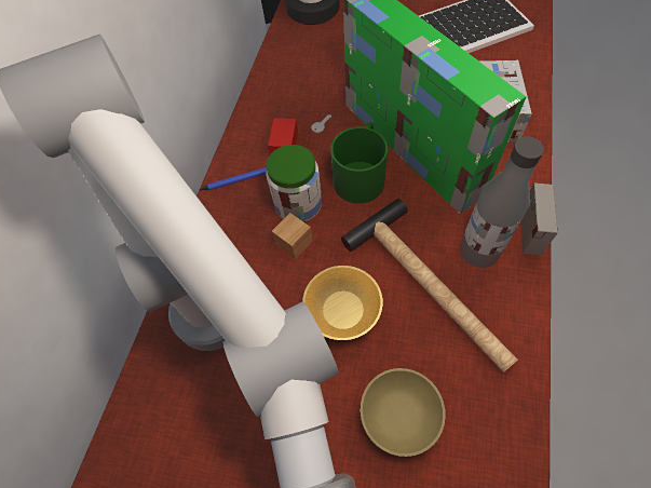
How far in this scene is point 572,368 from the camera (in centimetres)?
142.0

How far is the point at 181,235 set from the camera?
1.381 feet

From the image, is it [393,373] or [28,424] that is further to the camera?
[28,424]

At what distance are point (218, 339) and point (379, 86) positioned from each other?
0.44 metres

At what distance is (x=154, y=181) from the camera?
417 mm

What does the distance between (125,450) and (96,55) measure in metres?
0.47

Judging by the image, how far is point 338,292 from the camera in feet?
2.23

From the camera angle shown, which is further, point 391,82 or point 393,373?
point 391,82

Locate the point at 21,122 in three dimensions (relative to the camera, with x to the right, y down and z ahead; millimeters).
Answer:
(-249, -99, 390)

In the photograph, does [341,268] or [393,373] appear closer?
[393,373]

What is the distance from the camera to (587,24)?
216.4 centimetres

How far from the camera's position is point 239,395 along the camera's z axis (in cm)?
62.1

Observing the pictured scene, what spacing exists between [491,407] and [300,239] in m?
0.34

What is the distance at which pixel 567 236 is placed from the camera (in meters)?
1.64

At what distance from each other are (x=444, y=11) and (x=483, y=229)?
22.17 inches

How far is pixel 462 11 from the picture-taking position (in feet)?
3.12

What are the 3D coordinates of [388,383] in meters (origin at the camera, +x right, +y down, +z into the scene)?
(0.081, 0.180, 0.604)

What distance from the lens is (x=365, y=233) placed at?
2.301 ft

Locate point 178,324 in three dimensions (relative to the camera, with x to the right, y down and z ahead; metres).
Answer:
(-0.198, 0.108, 0.637)

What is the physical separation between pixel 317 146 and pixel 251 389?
0.50 meters

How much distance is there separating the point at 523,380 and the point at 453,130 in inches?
13.46
